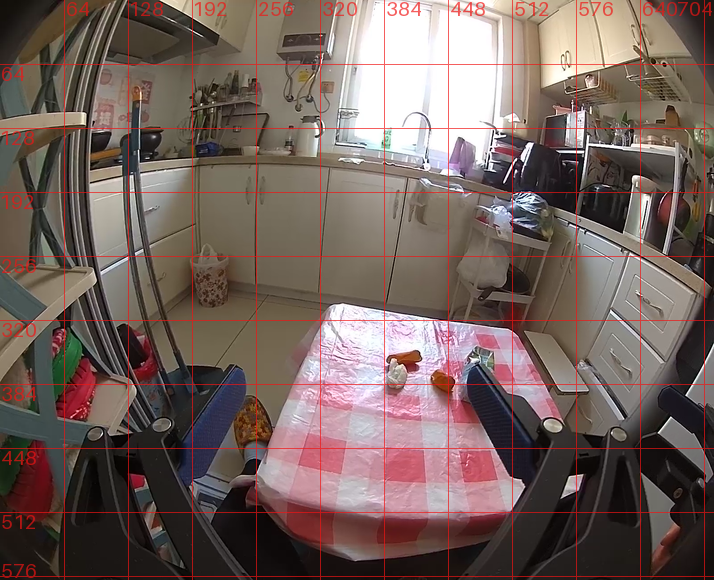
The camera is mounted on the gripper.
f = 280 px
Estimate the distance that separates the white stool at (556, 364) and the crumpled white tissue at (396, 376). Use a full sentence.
In the real scene, the white stool at (556, 364) and the crumpled white tissue at (396, 376) are separated by 757 millimetres, point to point.

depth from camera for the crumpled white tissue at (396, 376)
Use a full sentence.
The distance between the camera and the crumpled white tissue at (396, 376) comes out to 457 millimetres.

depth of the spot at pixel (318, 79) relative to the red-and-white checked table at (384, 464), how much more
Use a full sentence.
Seen from the camera, the spot at pixel (318, 79) lies further off than the red-and-white checked table at (384, 464) by about 1122 millimetres.

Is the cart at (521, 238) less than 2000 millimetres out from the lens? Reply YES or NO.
YES

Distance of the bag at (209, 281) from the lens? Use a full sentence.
Along the camera's viewing axis, the bag at (209, 281) is 1285 millimetres out.

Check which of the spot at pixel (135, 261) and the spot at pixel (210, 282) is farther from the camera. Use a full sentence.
Of the pair the spot at pixel (135, 261) and the spot at pixel (210, 282), the one farther out is the spot at pixel (210, 282).

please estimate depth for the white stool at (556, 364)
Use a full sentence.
The distance from the camera to the white stool at (556, 364) is 784 millimetres.

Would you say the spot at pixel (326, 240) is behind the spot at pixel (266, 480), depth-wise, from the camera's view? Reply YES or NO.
YES

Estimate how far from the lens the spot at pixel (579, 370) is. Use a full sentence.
From the lens, the spot at pixel (579, 370) is about 735 millimetres away.

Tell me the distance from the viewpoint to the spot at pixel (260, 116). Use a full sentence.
The depth of the spot at pixel (260, 116) is 1509 millimetres.

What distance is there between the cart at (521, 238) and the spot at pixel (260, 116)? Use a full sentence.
Measured point to point, the cart at (521, 238) and the spot at pixel (260, 116) are 1724 millimetres apart.

